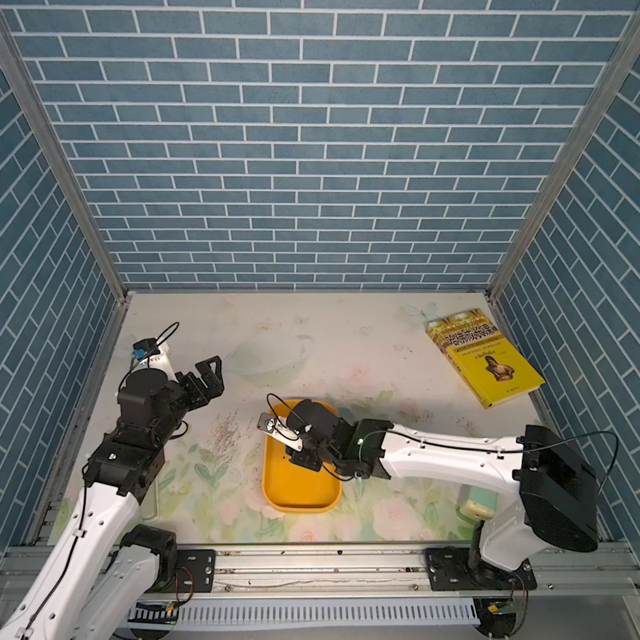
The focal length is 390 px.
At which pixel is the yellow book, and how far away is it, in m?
(498, 373), 1.008 m
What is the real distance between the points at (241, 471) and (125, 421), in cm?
39.9
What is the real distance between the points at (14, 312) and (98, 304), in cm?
35.1
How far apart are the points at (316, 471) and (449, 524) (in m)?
0.328
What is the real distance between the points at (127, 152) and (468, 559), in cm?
109.7
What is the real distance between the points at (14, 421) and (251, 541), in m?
0.536
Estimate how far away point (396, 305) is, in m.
1.210
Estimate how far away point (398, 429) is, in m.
0.573
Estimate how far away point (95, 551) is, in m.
0.459
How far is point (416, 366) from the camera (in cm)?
107.1
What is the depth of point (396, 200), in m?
1.028
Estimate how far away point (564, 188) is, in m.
0.966
